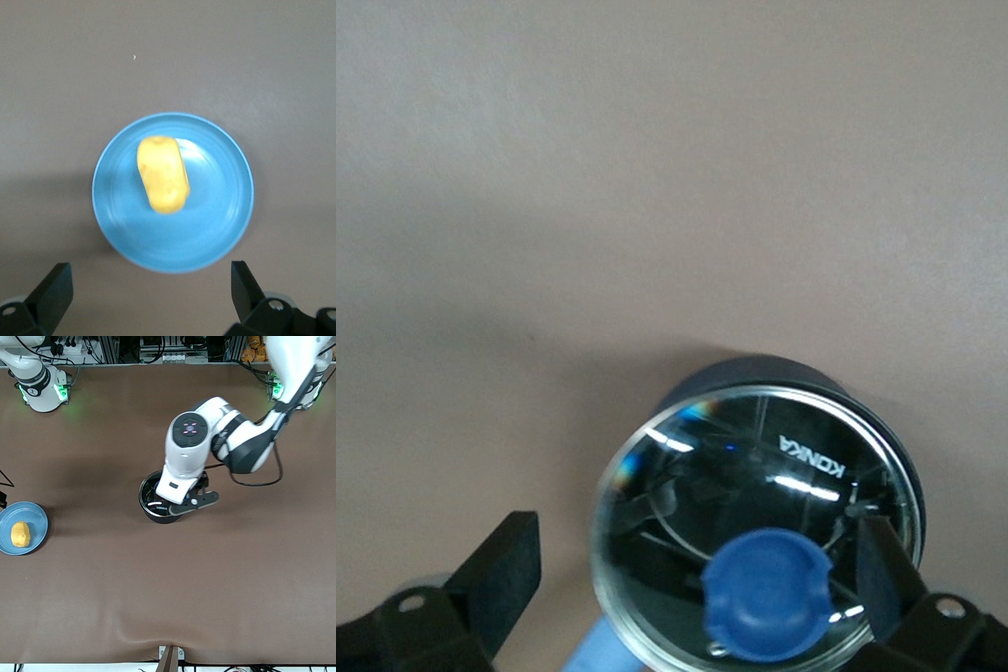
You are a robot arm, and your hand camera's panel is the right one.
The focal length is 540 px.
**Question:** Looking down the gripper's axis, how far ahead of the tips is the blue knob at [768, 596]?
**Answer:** Something like 66 millimeters.

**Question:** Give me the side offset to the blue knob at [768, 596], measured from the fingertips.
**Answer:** For the blue knob at [768, 596]: 25 millimeters right.

